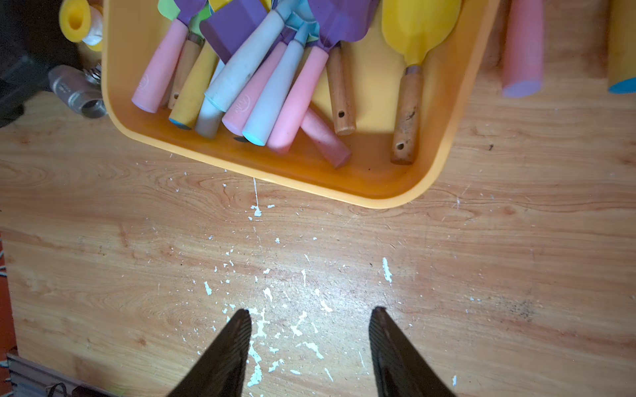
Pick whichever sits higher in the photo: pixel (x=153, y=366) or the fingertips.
the fingertips
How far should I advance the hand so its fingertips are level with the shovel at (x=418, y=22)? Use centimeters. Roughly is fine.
20 centimeters
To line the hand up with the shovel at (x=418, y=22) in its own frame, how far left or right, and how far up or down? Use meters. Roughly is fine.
right: 0.10 meters / up: 0.13 meters
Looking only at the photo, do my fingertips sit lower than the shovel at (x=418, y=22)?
yes
